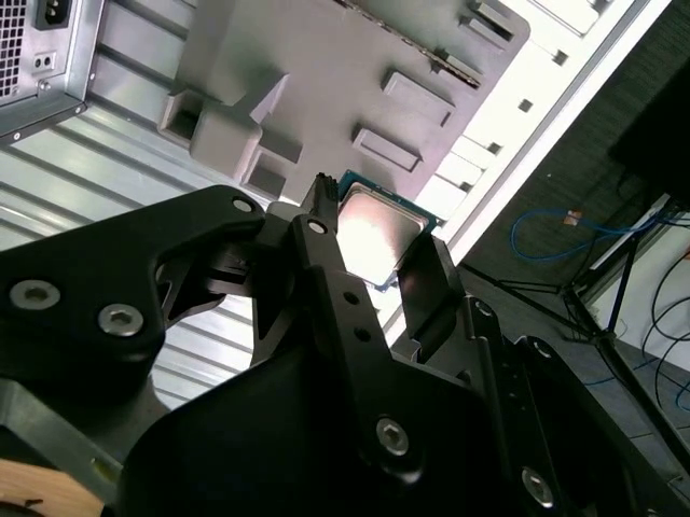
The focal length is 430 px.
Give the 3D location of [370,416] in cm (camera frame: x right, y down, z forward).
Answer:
(0.4, 2.5, 6.6)

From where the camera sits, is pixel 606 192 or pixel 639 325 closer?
pixel 606 192

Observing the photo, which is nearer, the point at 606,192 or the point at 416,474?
the point at 416,474

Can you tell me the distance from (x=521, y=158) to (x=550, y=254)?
1.174m

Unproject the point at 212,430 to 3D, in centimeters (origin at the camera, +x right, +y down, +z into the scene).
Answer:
(-1.9, 2.5, 6.0)

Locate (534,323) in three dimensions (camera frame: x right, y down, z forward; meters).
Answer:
(0.687, 0.248, 1.536)

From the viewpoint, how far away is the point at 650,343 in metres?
1.417

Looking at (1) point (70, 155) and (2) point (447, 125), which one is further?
(1) point (70, 155)

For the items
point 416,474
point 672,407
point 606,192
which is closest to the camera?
point 416,474

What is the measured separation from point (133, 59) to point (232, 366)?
0.334 m

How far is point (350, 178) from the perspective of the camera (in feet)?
0.474

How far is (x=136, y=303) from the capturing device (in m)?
0.070

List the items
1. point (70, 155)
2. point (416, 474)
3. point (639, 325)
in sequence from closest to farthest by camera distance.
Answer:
point (416, 474)
point (70, 155)
point (639, 325)

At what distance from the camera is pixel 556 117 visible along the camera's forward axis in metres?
0.342

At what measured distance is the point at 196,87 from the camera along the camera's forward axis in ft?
1.083

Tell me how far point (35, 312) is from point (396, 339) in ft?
1.416

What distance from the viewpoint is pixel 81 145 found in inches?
14.30

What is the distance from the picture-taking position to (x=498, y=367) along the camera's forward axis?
0.310ft

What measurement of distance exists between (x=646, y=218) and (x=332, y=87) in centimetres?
103.7

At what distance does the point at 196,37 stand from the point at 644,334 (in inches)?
62.96

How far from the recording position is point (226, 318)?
0.463 metres

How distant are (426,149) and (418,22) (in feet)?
0.309

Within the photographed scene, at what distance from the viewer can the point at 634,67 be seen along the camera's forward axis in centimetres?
108.9
